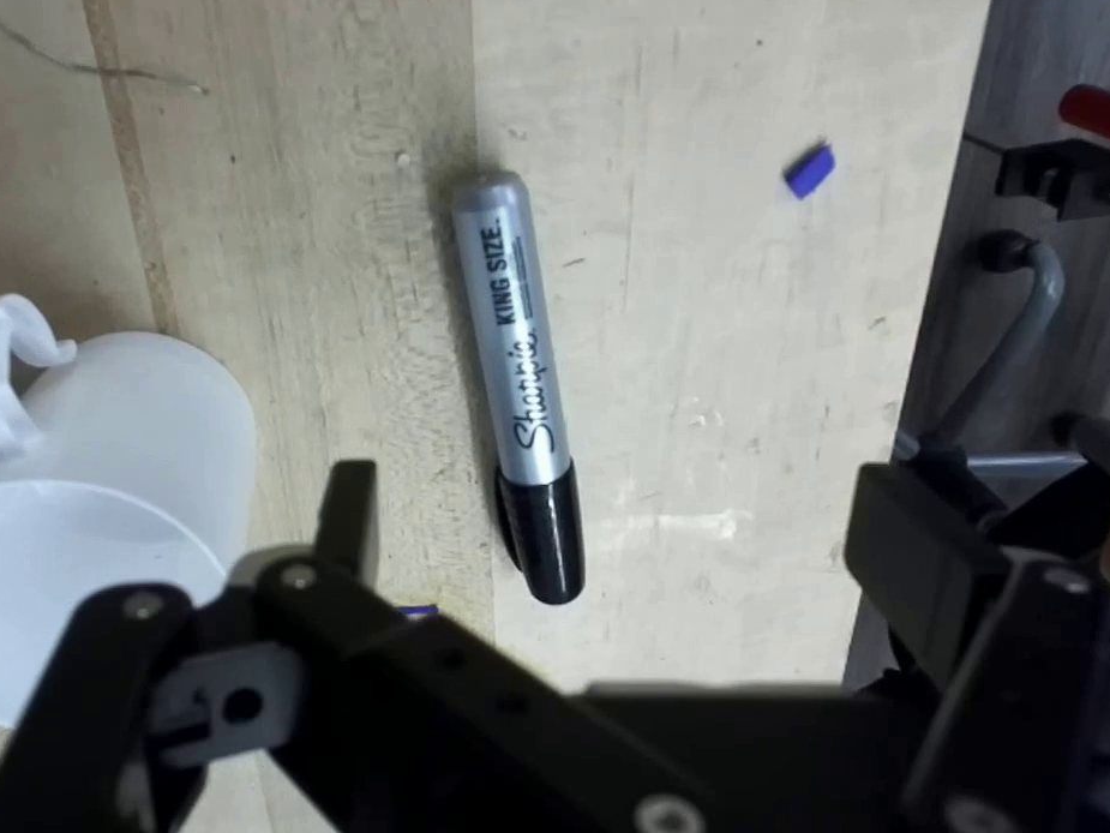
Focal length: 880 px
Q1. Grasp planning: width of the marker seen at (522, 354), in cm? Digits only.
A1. 2.1

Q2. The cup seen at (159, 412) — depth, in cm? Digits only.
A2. 21.2

